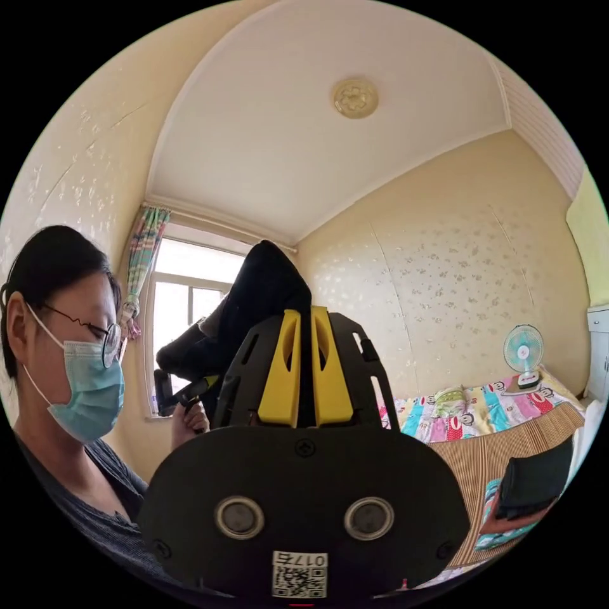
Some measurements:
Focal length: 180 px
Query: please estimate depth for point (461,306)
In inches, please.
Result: ~45.7 in.
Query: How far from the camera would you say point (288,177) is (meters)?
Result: ~1.610 m.
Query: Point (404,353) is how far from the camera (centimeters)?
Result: ~150.6 cm.
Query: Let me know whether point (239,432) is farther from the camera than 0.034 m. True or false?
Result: True.
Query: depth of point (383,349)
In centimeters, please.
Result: ~166.0 cm.
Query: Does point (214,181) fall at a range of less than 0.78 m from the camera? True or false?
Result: False.
